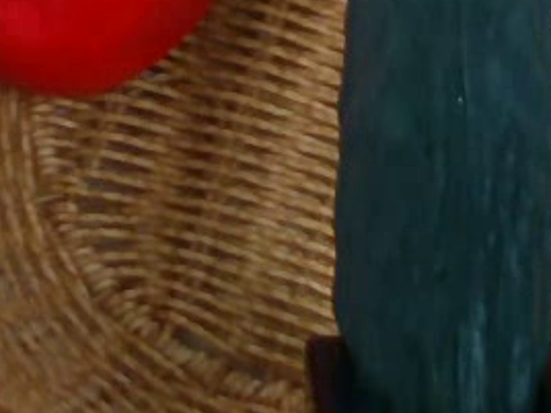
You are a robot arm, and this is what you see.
- Tell me which of the dark green cucumber at pixel <453, 144> and the wicker basket at pixel <91, 288> is more distant from the lens.
= wicker basket
- If you measured from the camera, how much farther would the spot at pixel <35, 87> be than the spot at pixel <447, 7> in inches? Just the number.
= 6.2
- i need the depth for the spot at pixel <389, 77>
Use inches. Just the number.
= 6.6
- Let me know how far beyond the spot at pixel <463, 342> the spot at pixel <186, 286> sits along the viewing direction. Use inches. Just the number.
= 6.0
- Guess how far the spot at pixel <11, 9> is from the lens. Use inches. Just the number.
= 12.0
